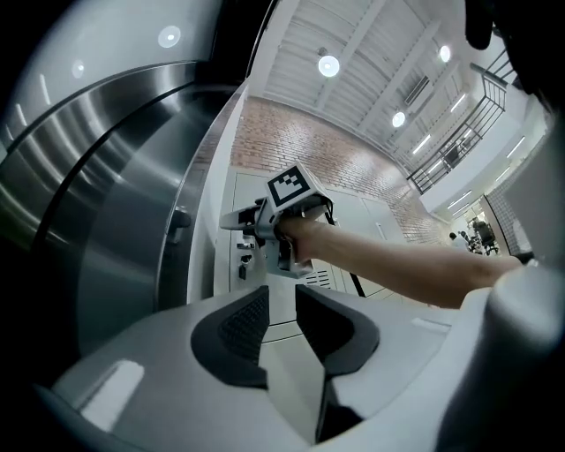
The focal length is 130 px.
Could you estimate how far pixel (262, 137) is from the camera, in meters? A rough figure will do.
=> Pixel (262, 137) sits about 1.41 meters away.
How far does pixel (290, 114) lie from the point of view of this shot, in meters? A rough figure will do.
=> 2.28 meters from the camera.
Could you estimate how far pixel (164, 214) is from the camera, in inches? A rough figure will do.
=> Roughly 4 inches.
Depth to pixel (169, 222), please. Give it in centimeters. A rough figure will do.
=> Approximately 10 centimeters.
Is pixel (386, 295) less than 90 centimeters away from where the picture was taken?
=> yep
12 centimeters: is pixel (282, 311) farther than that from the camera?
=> yep
